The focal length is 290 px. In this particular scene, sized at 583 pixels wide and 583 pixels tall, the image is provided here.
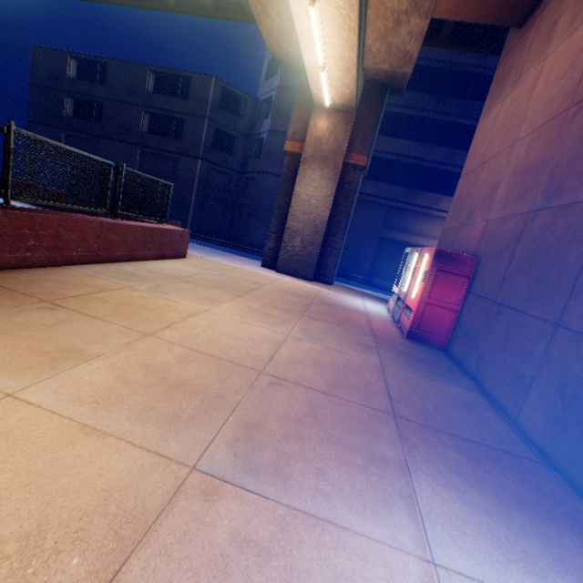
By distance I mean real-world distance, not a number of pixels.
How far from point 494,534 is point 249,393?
2.09 metres

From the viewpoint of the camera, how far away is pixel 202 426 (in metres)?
2.28

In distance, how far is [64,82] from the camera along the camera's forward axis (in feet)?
80.1

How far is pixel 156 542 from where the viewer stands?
1431 millimetres

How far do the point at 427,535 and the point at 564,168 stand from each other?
191 inches

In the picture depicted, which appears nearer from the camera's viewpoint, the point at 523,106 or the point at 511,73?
the point at 523,106

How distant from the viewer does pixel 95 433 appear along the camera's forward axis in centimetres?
197

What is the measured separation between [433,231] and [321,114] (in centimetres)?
1419

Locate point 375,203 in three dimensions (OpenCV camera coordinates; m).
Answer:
(6.15, -6.41, 21.27)

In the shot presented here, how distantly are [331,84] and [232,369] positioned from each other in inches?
363

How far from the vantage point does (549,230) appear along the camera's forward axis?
3955mm

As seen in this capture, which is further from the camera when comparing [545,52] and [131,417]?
[545,52]

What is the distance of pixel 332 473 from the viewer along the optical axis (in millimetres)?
2133

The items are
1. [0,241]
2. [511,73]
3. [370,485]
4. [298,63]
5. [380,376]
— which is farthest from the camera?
[298,63]

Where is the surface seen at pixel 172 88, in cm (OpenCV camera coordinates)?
(-958, -1634, 2350)

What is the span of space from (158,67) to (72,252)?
2464 cm

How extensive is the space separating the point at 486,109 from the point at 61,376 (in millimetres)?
10619

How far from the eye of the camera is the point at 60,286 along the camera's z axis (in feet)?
14.6

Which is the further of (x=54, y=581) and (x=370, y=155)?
(x=370, y=155)

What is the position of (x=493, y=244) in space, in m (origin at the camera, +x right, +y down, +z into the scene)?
(3.75, -0.87, 5.42)

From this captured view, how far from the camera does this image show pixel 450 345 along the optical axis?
6047mm

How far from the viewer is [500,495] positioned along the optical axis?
2.34 m

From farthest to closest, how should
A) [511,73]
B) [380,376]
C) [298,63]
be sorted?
1. [298,63]
2. [511,73]
3. [380,376]
